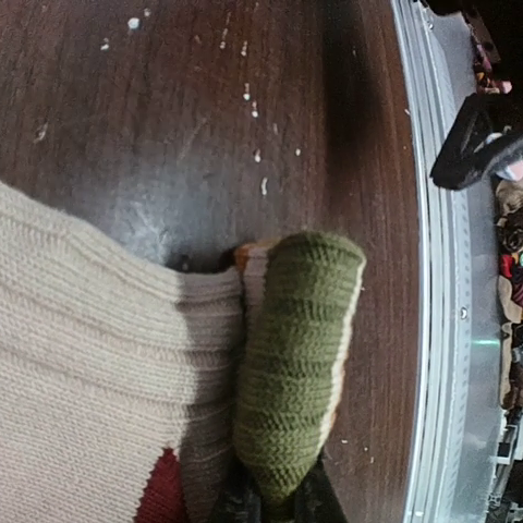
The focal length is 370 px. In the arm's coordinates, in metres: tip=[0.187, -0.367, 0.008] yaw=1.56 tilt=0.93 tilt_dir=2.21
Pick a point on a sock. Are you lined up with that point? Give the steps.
Sock: at (73, 359)
Going straight down, the gripper lands at: (254, 453)
Offset right in the image ~ -0.052 m
Offset up in the image ~ 0.033 m
Image right, in the arm's axes = (cos(yaw), sin(yaw)) = (cos(1.56), sin(1.56)) = (0.011, 1.000)
Image up, in the arm's axes = (-sin(yaw), cos(yaw)) = (-1.000, 0.011)
Move = offset right * image right + offset up * image up = -0.052 * (0.011, 1.000) + 0.033 * (-1.000, 0.011) = (-0.034, -0.052) m
New position = tip + move = (0.187, -0.367) + (-0.034, -0.052) = (0.153, -0.419) m
Distance to move = sqrt((-0.034)**2 + (-0.052)**2) = 0.062 m
Lined up (within 0.02 m)? 0.062 >= 0.02, so no
